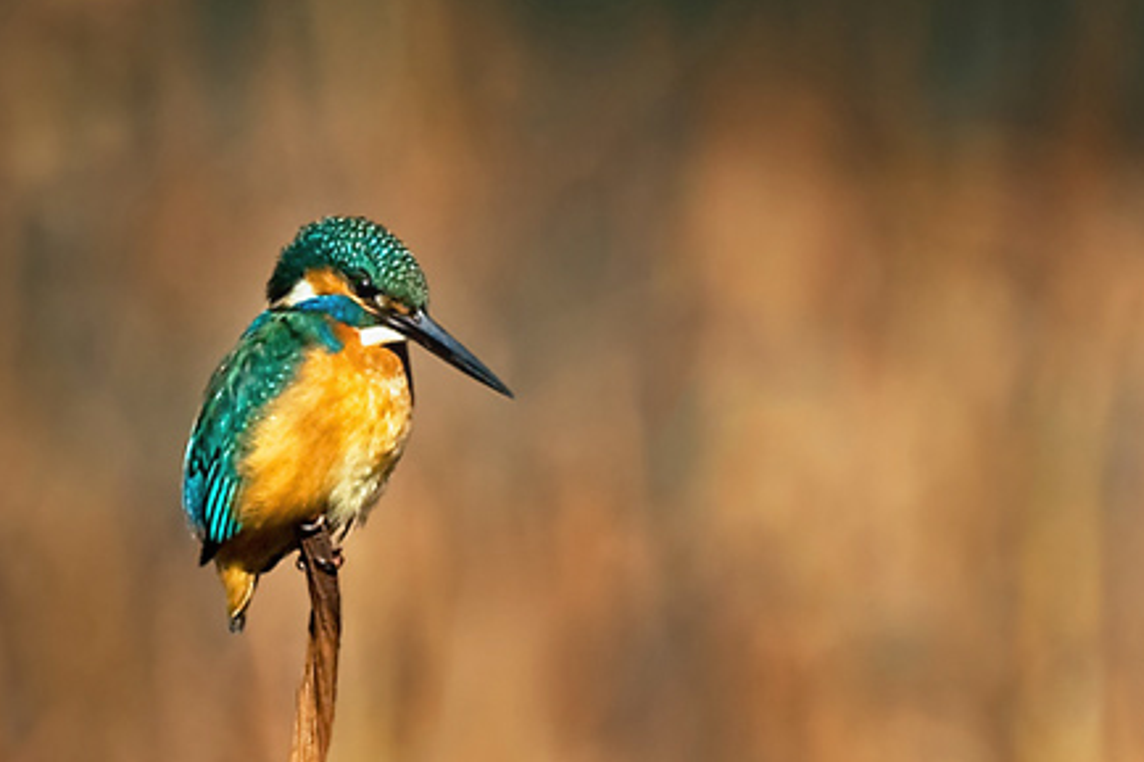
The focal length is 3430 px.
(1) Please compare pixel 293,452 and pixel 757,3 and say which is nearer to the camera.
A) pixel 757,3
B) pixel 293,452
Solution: B
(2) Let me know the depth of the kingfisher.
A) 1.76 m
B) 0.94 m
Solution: B
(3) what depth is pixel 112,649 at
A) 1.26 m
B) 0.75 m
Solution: A
